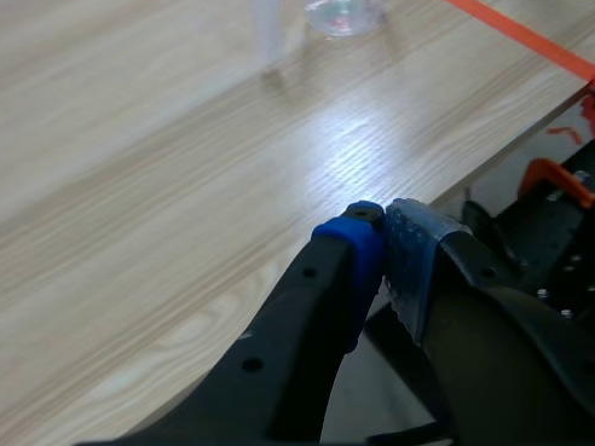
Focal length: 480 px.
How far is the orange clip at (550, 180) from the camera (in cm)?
57.1
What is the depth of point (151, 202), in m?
0.349
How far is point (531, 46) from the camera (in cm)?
40.1
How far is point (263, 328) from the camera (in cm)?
7.7
